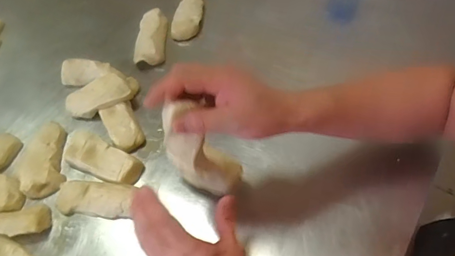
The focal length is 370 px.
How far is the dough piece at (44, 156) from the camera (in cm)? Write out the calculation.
Endpoints: (43, 125), (42, 198)
Actual size ≈ 11.4 cm
Apparent size = √((43 − 42)² + (198 − 125)²) = 73 px
Depth = focal length × actual size ÷ apparent size = 370 × 11.4 ÷ 73 = 57.8 cm
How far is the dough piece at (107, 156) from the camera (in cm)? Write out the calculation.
Endpoints: (66, 143), (141, 175)
Actual size ≈ 12.5 cm
Apparent size = √((141 − 66)² + (175 − 143)²) = 82 px
Depth = focal length × actual size ÷ apparent size = 370 × 12.5 ÷ 82 = 56.4 cm
